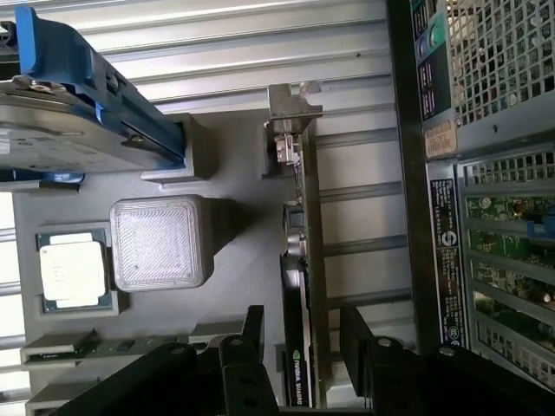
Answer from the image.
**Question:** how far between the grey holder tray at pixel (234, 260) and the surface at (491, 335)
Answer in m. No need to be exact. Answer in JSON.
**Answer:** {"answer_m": 0.17}

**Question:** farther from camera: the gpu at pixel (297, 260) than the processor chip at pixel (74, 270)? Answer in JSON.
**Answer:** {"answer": false}

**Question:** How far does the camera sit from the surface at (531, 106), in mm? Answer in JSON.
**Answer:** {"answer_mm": 132}

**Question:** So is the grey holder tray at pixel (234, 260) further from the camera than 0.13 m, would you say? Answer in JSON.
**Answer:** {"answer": true}

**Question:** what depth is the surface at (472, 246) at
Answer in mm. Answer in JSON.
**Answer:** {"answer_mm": 227}

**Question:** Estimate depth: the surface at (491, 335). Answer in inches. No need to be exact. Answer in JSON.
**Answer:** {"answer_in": 8}

